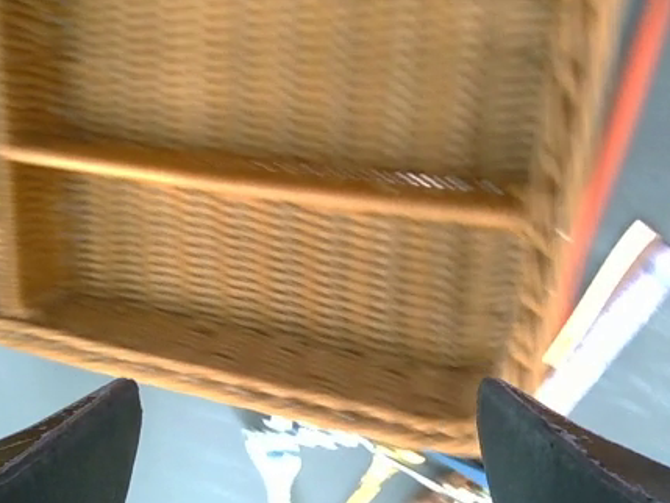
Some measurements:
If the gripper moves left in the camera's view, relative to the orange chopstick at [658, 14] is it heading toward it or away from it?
away from it
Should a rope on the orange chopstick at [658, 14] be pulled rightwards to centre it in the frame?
no
